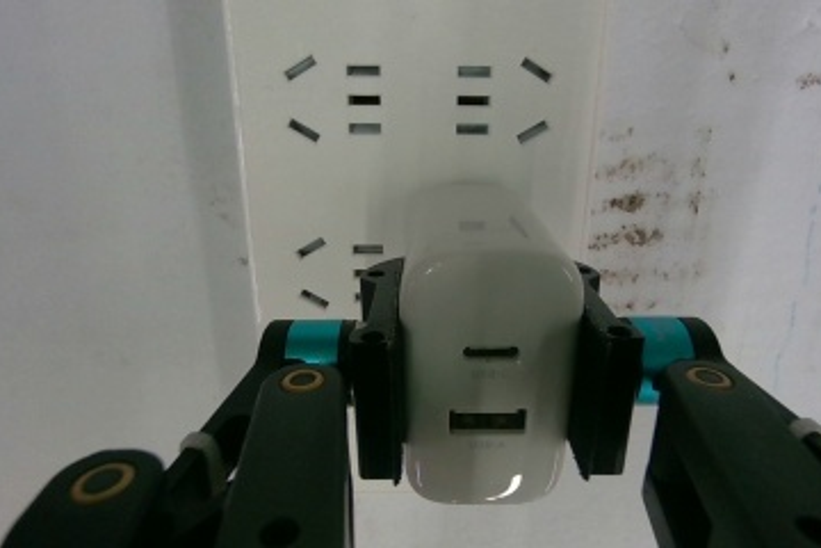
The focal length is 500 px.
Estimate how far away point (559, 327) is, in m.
0.083
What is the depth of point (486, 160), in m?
0.120
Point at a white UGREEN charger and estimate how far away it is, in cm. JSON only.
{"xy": [493, 297], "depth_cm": 8.0}
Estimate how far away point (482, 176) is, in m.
0.121
